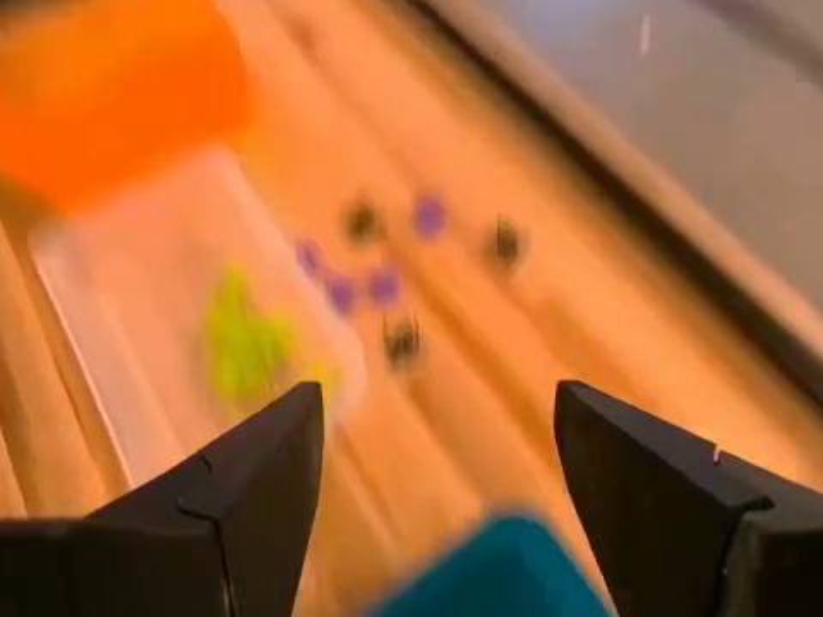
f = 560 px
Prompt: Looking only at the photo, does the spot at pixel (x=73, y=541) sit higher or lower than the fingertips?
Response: lower

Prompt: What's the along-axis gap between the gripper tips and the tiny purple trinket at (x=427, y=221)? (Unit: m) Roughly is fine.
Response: 0.28 metres

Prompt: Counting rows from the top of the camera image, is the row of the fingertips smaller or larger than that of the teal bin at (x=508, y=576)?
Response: smaller

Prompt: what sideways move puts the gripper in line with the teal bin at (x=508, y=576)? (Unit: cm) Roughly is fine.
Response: right 5 centimetres

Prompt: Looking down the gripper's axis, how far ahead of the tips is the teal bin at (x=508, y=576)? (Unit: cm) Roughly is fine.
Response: 12 centimetres

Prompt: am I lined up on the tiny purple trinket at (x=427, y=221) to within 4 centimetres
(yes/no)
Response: yes

